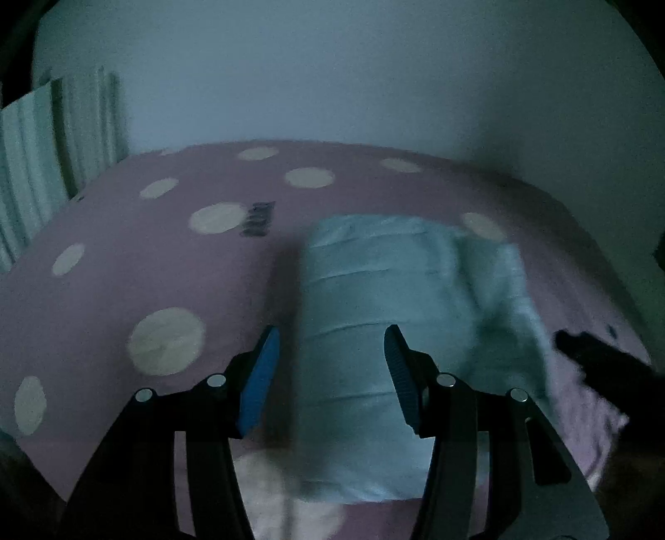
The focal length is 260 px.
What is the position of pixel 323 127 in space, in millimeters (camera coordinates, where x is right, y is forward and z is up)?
(-28, 699, 439)

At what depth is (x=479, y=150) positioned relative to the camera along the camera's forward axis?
0.710 m

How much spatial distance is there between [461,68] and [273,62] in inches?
22.91

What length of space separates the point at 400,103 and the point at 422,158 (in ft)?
0.619

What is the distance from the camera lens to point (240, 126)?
69.1 centimetres

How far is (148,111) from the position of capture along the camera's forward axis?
2.012ft

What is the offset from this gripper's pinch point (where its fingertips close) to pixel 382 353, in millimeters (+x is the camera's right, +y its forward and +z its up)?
(34, 32, -21)

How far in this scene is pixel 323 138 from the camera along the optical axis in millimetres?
723

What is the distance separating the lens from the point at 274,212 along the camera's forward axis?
1.374ft

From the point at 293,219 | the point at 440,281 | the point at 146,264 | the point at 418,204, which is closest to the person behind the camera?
the point at 440,281

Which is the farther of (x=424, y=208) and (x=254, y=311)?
(x=424, y=208)

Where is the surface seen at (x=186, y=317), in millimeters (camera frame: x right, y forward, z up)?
(-168, 254, -55)

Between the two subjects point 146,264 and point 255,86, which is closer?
point 146,264

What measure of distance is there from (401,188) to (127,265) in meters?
0.550

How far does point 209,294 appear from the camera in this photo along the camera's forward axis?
283 millimetres

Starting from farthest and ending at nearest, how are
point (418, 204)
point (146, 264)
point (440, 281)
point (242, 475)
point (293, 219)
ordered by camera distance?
point (418, 204) > point (293, 219) > point (146, 264) > point (440, 281) > point (242, 475)

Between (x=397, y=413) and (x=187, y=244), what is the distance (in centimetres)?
36.0

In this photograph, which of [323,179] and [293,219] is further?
[323,179]

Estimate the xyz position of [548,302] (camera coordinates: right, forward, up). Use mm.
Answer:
(363, 314, -54)

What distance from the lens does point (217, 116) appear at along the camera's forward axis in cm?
66.1

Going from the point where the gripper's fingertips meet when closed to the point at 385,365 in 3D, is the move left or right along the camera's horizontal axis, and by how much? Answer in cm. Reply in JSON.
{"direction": "right", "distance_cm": 3.4}

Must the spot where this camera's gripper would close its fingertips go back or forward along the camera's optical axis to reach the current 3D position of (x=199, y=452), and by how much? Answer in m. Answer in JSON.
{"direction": "back", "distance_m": 0.085}

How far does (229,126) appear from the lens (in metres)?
0.688

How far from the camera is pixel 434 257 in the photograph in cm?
24.1

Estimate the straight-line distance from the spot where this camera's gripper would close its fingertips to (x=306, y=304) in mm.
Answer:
85

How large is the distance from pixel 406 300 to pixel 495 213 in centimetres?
47.8

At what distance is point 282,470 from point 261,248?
0.281m
